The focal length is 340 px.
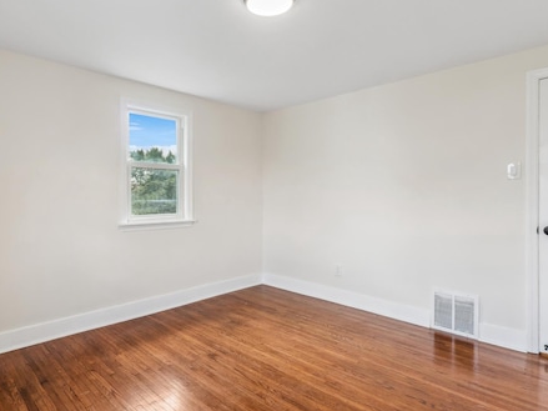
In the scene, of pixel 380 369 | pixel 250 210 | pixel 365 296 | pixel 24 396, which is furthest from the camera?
pixel 250 210

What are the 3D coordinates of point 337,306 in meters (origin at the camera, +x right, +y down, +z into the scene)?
(0.69, 1.15, 4.00)

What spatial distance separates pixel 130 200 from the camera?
3379mm

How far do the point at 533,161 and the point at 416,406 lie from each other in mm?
2116

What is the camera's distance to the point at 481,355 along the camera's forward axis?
2911 mm

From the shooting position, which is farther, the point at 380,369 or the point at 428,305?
the point at 428,305

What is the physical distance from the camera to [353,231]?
3996mm

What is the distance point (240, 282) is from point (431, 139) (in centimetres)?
280

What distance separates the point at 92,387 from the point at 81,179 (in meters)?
1.78

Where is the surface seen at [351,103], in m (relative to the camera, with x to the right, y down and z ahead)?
(0.84, -1.16, 3.95)

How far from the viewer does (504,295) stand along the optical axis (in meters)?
3.10

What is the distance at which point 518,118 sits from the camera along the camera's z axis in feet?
9.87

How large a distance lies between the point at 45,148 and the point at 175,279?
1906 mm

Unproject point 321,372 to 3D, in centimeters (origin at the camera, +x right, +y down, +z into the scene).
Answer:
(32, 119, 249)

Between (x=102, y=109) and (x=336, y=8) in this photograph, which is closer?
(x=336, y=8)

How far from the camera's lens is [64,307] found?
113 inches

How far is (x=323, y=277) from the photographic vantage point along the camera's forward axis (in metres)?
4.26

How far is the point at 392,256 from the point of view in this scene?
371 cm

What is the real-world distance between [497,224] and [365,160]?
1.33 meters

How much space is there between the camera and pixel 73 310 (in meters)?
2.93

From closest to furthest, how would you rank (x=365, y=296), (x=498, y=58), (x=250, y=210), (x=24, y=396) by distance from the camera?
(x=24, y=396) → (x=498, y=58) → (x=365, y=296) → (x=250, y=210)

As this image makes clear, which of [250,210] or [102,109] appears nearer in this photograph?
[102,109]

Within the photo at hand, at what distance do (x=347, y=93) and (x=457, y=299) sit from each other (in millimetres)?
2367
